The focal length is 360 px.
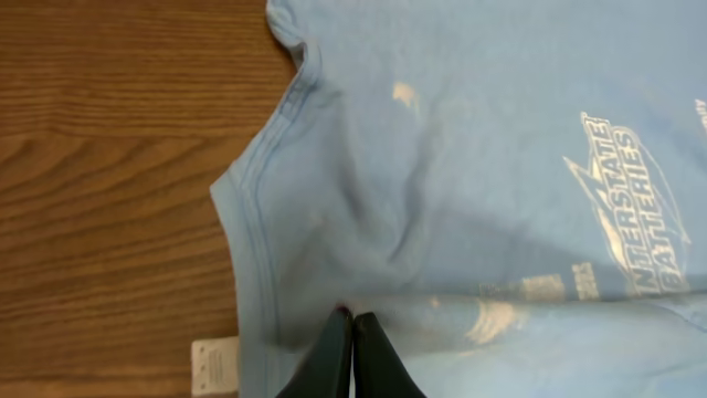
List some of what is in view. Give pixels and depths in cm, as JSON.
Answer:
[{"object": "collar", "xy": [249, 221], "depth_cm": 19.7}]

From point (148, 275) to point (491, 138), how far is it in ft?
0.69

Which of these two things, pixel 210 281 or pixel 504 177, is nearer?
pixel 210 281

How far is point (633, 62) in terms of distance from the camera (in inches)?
9.49

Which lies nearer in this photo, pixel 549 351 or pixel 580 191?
pixel 549 351

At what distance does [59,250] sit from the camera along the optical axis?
0.609ft

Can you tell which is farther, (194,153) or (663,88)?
(663,88)

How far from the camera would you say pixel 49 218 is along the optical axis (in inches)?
7.41

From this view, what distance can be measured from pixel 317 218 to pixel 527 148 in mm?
136

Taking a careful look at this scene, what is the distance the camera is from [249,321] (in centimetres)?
18.7

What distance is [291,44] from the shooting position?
0.709 feet

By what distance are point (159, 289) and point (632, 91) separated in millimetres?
315

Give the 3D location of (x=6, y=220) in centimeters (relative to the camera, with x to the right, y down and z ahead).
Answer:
(-18.3, 1.1, 18.6)

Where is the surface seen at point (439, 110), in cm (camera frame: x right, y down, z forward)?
(5.2, -5.6, 22.1)

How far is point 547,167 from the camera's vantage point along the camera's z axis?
0.722ft

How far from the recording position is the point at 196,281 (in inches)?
7.44

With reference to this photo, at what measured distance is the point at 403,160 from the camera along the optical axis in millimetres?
212

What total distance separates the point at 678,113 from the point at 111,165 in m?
0.35
